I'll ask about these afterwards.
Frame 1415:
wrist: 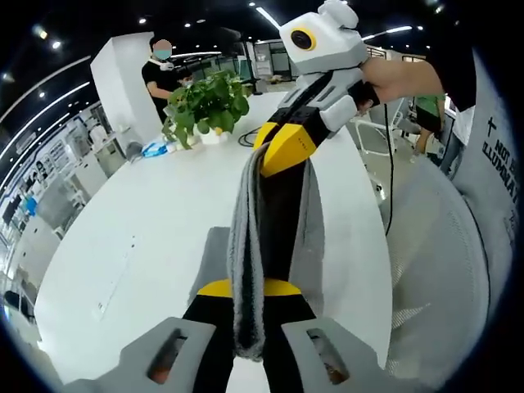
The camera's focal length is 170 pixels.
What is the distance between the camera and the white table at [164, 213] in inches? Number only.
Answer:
17.4
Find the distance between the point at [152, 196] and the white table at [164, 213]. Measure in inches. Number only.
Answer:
4.8
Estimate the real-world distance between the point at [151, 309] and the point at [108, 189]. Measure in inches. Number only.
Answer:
27.9
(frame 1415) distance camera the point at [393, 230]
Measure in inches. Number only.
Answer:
11.4
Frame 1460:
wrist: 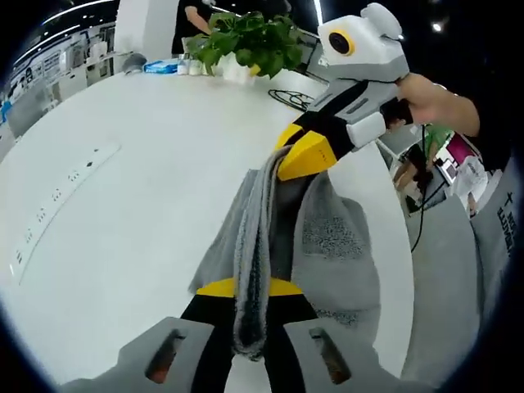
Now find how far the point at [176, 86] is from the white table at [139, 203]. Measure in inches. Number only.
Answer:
16.7
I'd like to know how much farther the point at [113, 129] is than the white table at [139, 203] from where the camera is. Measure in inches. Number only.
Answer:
2.4
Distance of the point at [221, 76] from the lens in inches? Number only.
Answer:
20.5
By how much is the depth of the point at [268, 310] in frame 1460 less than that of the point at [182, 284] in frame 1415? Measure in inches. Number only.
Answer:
8.6
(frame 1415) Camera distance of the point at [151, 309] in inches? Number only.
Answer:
9.6
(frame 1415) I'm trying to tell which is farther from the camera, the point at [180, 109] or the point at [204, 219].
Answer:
point at [180, 109]
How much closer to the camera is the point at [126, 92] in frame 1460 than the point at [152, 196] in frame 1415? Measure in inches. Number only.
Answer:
7.0
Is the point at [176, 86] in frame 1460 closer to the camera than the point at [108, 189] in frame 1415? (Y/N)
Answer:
Y.
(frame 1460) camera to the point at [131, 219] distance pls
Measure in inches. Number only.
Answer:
5.9
